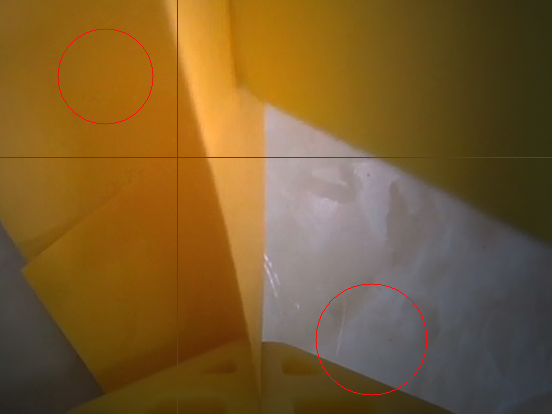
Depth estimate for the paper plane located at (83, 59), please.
~7.2 cm
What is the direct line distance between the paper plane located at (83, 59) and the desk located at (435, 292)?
~10.4 cm
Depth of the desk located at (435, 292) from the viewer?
~13.7 cm
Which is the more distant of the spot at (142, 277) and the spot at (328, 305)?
the spot at (328, 305)
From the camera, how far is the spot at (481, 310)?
~15.1 cm
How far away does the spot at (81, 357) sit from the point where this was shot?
~7.9 cm
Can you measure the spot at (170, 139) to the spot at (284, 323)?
~4.7 cm
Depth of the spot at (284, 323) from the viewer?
~10.6 cm
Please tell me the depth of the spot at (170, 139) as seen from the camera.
~8.0 cm
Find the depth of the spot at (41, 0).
~6.7 cm
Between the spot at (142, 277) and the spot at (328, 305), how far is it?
~4.6 cm
